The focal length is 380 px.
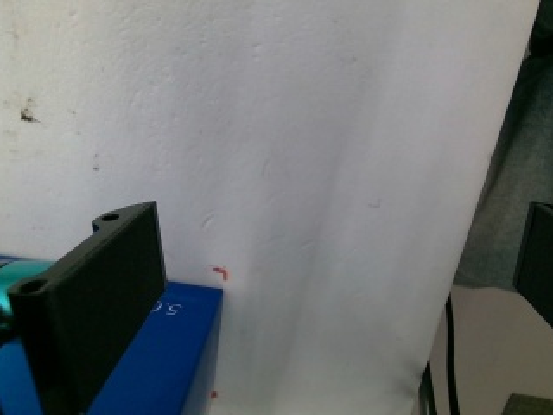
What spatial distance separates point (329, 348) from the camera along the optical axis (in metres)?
0.248

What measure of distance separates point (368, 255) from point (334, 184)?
0.164 feet

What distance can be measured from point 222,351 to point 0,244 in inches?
5.86

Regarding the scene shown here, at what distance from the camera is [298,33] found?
7.53 inches

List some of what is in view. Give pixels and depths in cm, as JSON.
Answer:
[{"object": "blue box", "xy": [154, 363], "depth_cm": 17.1}]

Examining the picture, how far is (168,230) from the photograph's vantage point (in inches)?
8.96

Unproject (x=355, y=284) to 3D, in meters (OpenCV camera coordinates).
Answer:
(0.050, 0.048, 0.233)

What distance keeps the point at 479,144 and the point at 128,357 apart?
0.209m

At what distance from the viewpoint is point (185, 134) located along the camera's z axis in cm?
21.0

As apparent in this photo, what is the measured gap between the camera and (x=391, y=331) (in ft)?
0.794

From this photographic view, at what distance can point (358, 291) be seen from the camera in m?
0.234

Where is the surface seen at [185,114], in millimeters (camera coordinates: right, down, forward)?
(-48, -50, 207)

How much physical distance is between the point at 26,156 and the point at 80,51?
0.067 meters

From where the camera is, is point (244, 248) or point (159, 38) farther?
point (244, 248)

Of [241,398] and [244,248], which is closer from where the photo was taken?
[244,248]

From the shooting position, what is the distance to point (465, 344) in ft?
3.227

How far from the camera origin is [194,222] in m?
0.225

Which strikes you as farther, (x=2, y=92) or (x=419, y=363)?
(x=419, y=363)
